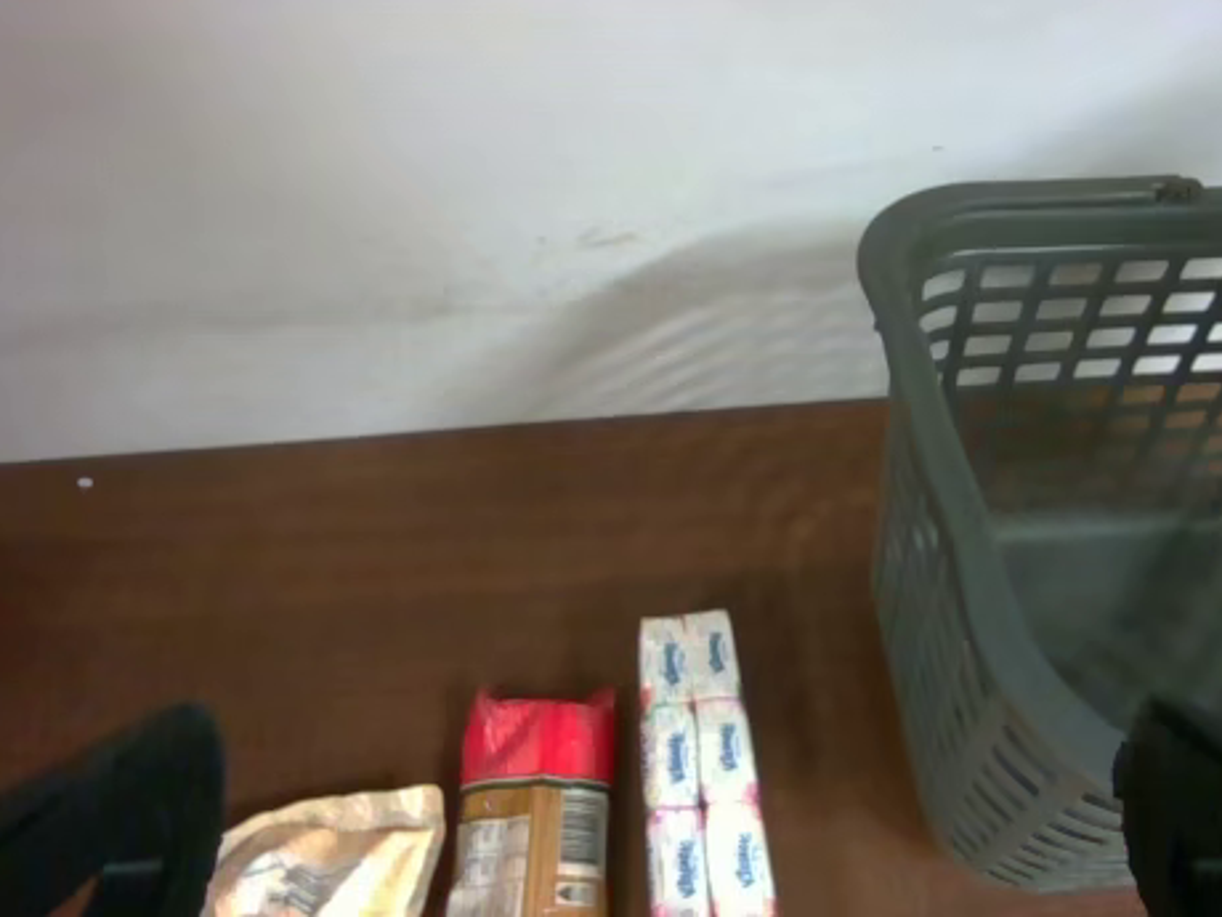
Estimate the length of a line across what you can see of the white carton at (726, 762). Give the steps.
Physical size ~ 5.1 cm
Endpoints: (723, 699), (729, 800)
Size in pixels = sqrt((729 - 723)**2 + (800 - 699)**2) = 101 px
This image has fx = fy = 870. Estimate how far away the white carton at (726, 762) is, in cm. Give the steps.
Distance = focal length * physical size / size in pixels = 870 * 5.1 / 101 = 43.9 cm
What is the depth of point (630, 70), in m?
0.488
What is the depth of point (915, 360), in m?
0.343
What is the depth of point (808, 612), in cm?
58.4
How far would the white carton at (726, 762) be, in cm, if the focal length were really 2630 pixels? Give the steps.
Distance = focal length * physical size / size in pixels = 2630 * 5.1 / 101 = 132.8 cm
